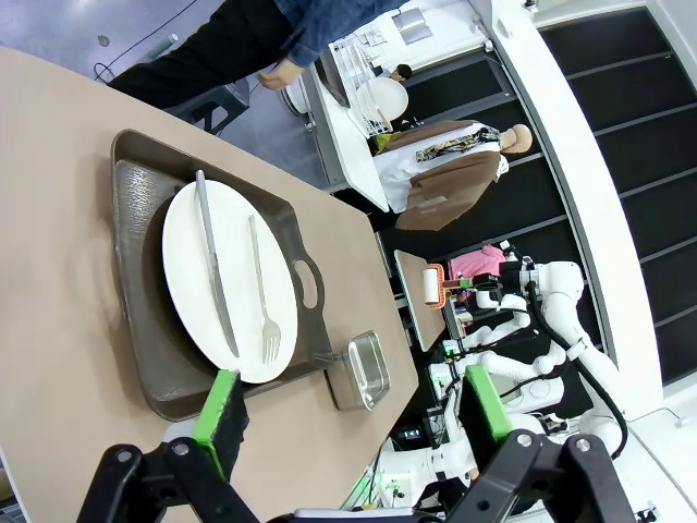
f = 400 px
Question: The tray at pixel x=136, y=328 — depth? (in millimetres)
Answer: 320

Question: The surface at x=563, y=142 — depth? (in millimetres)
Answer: 4030

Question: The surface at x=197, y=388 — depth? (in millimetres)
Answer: 366

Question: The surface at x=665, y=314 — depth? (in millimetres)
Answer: 3505

